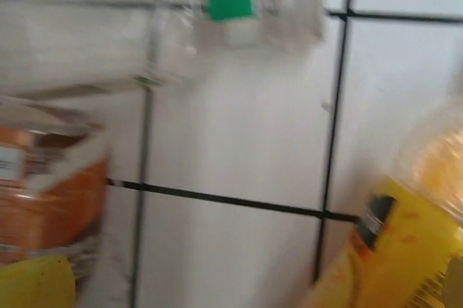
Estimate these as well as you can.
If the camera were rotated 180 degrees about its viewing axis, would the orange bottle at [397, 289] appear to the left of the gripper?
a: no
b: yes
b
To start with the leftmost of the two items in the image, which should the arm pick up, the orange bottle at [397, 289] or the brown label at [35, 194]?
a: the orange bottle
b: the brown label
b
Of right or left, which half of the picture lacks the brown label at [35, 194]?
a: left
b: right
b
